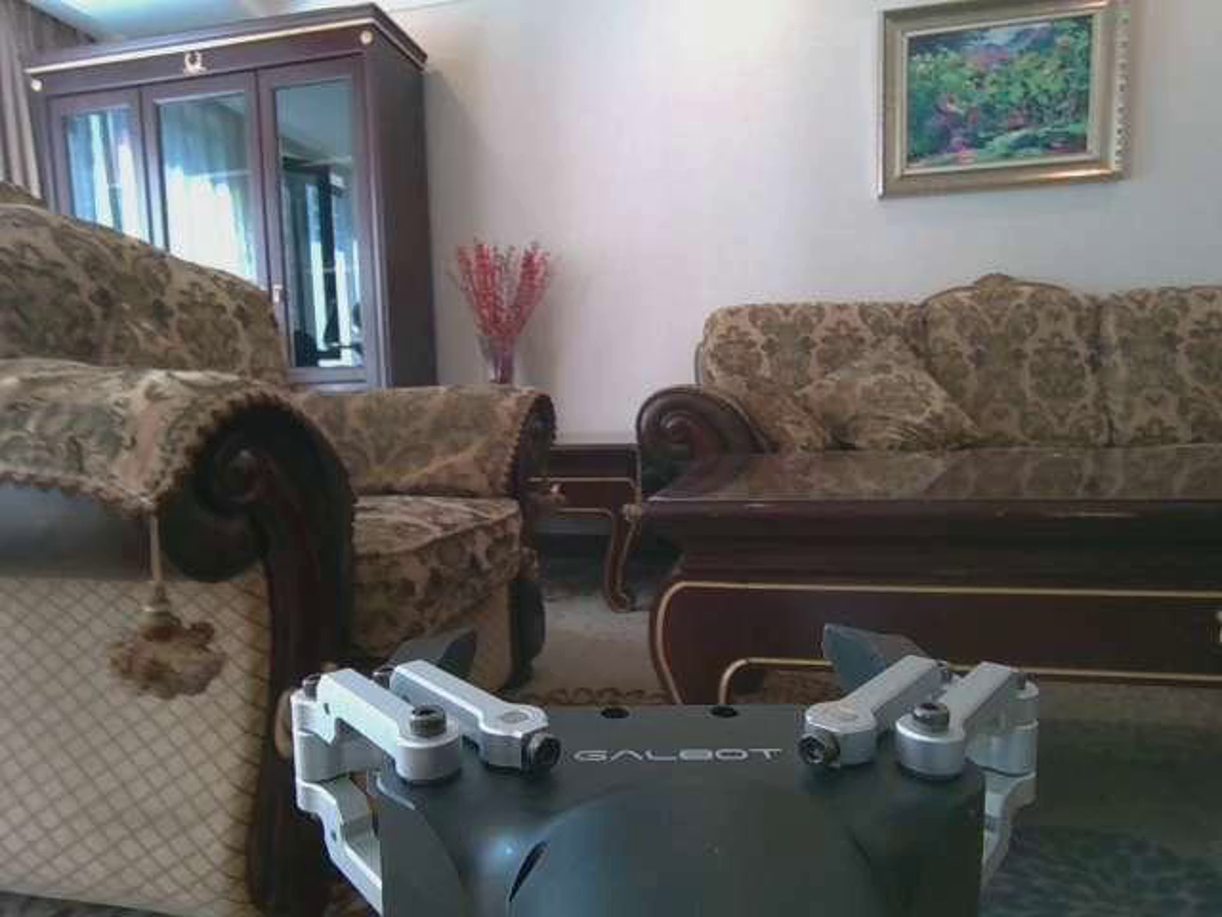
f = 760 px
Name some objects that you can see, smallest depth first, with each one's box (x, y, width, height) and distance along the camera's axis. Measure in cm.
1. patterned cushion: [0, 359, 306, 155], 67.4 cm
2. patterned armchair: [0, 185, 554, 730], 71.2 cm
3. patterned cushion: [351, 495, 170, 164], 108.9 cm
4. patterned cushion: [0, 206, 286, 178], 126.2 cm
5. patterned cushion: [298, 386, 256, 111], 159.2 cm
6. wooden side table: [546, 436, 96, 173], 222.0 cm
7. patterned cushion: [810, 338, 170, 113], 231.7 cm
8. patterned cushion: [1100, 287, 122, 158], 232.8 cm
9. patterned cushion: [926, 275, 183, 170], 243.1 cm
10. patterned sofa: [638, 275, 584, 197], 244.4 cm
11. gold framed painting: [878, 0, 252, 197], 266.3 cm
12. dark wooden cabinet: [27, 6, 408, 382], 286.0 cm
13. glass vase: [479, 336, 37, 50], 294.1 cm
14. beige curtain: [0, 0, 92, 197], 298.0 cm
15. red flower bouquet: [451, 241, 101, 143], 299.0 cm

